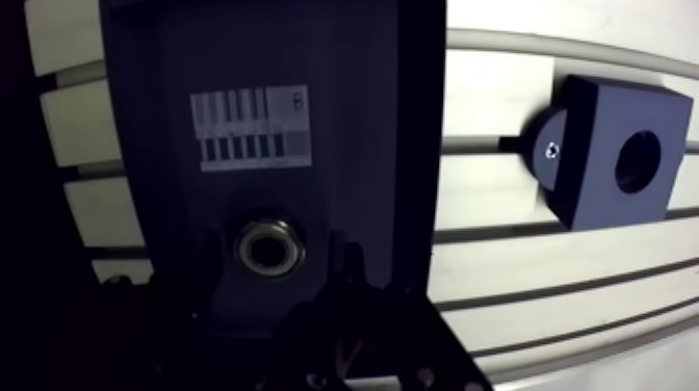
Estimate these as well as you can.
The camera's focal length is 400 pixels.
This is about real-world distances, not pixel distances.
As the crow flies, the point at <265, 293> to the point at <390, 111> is 0.112 m.
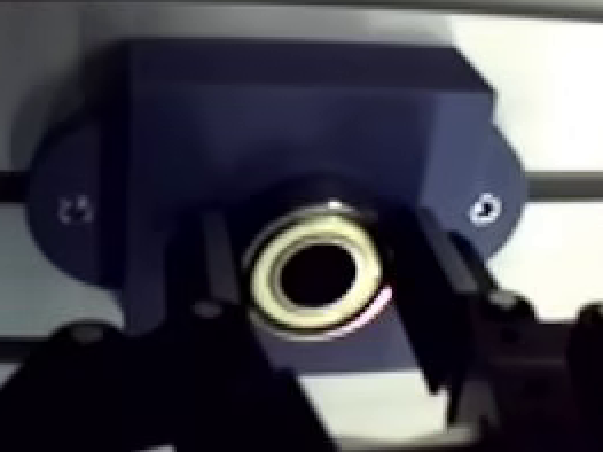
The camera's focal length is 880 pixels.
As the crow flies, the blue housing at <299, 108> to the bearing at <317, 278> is 0.036 m.
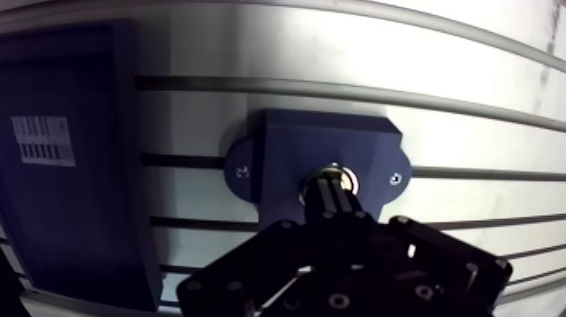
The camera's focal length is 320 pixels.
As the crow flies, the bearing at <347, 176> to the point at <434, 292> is 0.100 m.
